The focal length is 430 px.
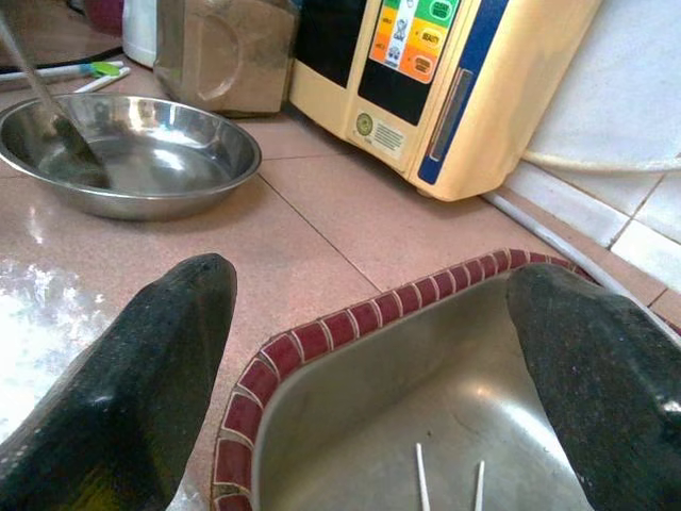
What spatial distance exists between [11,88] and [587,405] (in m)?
0.45

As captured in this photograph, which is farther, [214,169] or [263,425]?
[214,169]

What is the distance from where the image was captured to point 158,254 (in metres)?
0.24

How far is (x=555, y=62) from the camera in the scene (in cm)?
31.8

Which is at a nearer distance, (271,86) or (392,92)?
(392,92)

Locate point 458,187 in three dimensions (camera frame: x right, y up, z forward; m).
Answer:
(0.094, 0.051, 0.338)

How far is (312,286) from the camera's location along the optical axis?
25.1 centimetres

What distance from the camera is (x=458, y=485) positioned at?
327 millimetres

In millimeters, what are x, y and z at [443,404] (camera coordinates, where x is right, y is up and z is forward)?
(89, -133, 365)

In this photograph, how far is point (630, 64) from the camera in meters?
0.36

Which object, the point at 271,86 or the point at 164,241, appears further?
the point at 271,86

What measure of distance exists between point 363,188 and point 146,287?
0.30 m

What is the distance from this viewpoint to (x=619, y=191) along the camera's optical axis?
0.38m

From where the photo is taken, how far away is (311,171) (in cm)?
37.0

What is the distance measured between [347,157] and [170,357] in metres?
0.37

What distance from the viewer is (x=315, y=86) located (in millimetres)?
405

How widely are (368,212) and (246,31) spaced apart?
0.20m
